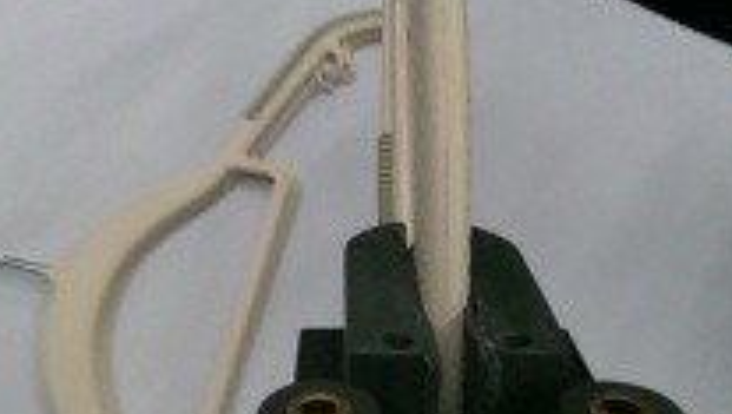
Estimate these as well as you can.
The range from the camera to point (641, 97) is 408 millimetres.
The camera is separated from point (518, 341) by 82 millimetres.
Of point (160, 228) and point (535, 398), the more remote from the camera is point (160, 228).
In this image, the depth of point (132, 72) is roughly 364 millimetres.
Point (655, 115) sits 400 millimetres from the camera.
